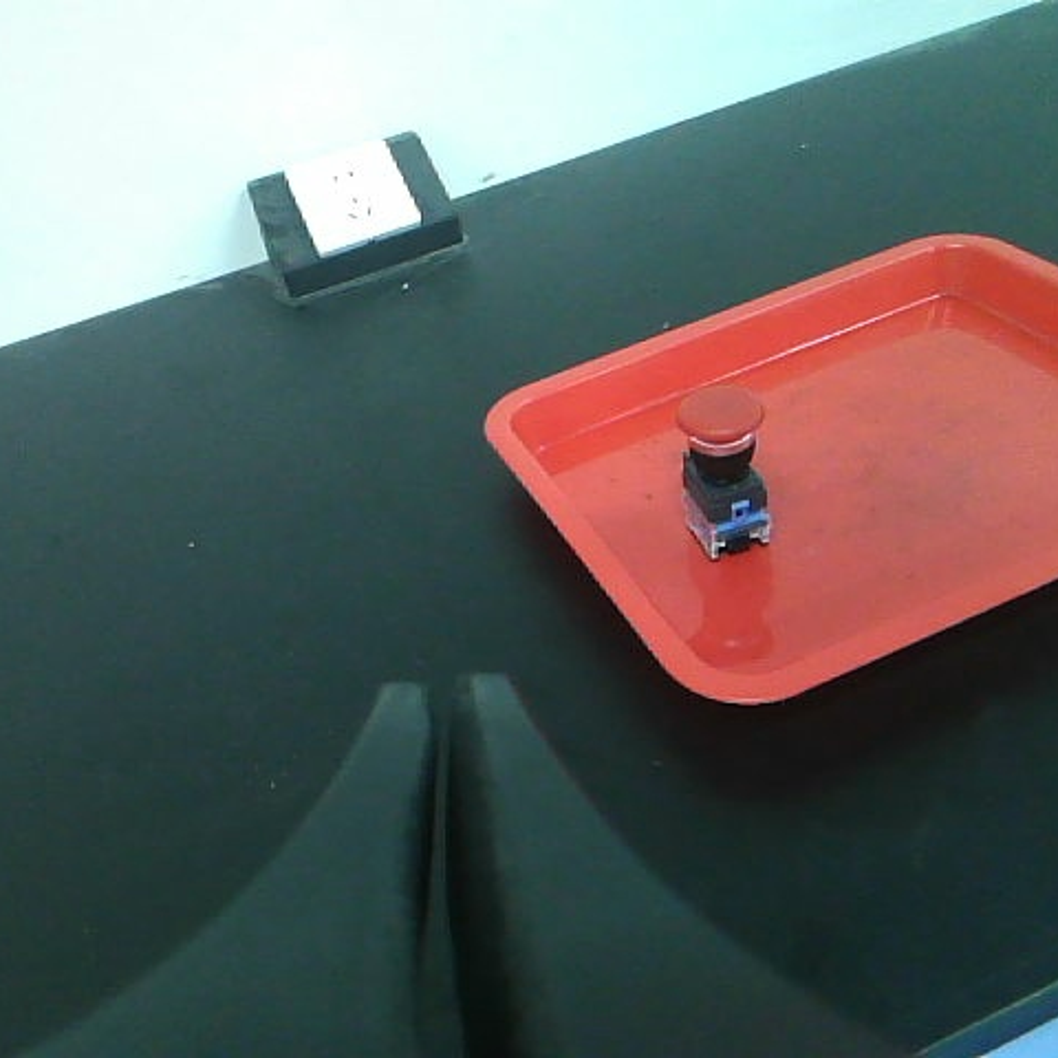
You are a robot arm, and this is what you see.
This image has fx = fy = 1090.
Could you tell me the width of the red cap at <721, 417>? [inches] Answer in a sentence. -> The red cap at <721, 417> is approximately 1.4 inches in width.
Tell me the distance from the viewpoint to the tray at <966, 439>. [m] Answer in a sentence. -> The camera sees the tray at <966, 439> at a depth of 0.550 meters.
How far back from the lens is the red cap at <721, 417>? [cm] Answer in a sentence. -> The range from the camera to the red cap at <721, 417> is 48.1 centimeters.
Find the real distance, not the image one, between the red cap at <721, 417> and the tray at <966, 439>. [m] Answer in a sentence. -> The 3D distance between the red cap at <721, 417> and the tray at <966, 439> comes to 0.156 meters.
